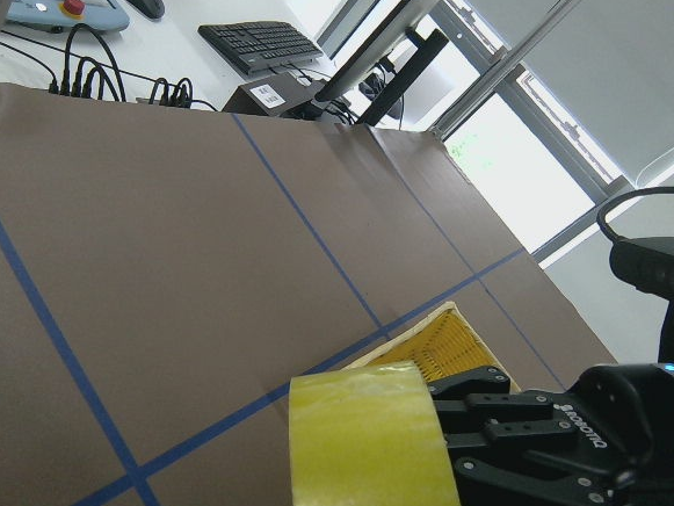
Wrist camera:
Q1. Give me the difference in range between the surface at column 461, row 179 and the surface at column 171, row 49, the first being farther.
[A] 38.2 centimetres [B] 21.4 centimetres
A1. [A] 38.2 centimetres

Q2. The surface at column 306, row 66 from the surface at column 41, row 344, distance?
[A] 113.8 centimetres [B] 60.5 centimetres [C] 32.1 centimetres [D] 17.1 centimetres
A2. [A] 113.8 centimetres

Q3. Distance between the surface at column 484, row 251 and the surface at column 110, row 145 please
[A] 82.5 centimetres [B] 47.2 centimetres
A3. [A] 82.5 centimetres

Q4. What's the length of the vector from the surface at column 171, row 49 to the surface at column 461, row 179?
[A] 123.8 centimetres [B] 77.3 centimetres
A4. [B] 77.3 centimetres

